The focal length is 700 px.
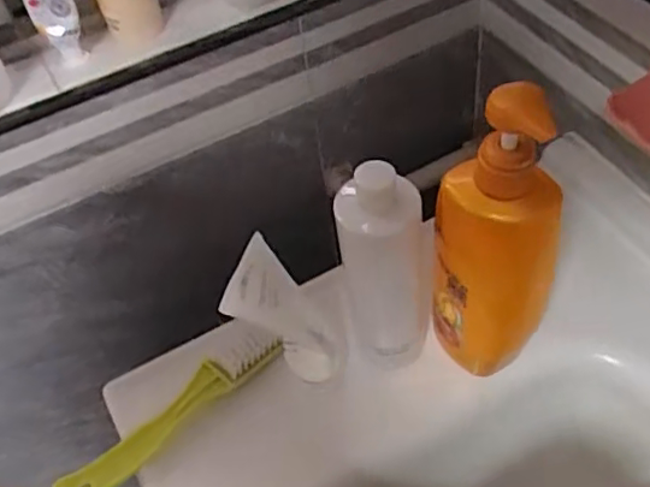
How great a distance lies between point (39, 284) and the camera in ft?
2.394

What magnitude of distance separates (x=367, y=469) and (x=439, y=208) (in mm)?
231

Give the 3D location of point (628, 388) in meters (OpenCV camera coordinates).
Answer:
(0.262, 0.126, 0.586)

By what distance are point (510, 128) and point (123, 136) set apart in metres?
0.407

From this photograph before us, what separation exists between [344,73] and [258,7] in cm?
13.2

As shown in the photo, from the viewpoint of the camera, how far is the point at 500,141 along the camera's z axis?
0.418 metres

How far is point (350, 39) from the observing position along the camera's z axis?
0.745 meters

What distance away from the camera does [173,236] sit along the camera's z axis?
78.4 cm

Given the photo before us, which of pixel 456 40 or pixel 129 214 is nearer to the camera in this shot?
pixel 129 214

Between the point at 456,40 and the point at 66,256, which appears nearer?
the point at 66,256

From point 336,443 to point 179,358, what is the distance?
0.506ft

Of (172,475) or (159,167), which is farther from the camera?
(159,167)

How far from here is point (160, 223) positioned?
30.01 inches

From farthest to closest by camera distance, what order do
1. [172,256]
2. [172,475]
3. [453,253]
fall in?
[172,256]
[172,475]
[453,253]

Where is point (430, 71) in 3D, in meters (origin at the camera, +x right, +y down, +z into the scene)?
(0.120, -0.195, 0.789)

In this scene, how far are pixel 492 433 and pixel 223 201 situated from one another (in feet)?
1.197

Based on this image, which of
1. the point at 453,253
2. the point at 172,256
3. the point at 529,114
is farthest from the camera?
the point at 172,256

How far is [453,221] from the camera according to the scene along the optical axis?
0.478 metres

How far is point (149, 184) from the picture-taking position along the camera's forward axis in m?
0.721

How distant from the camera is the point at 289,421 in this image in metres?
0.574

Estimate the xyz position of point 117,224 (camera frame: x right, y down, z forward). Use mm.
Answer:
(-209, -19, 733)

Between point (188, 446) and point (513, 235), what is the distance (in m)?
0.308

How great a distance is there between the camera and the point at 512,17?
832mm
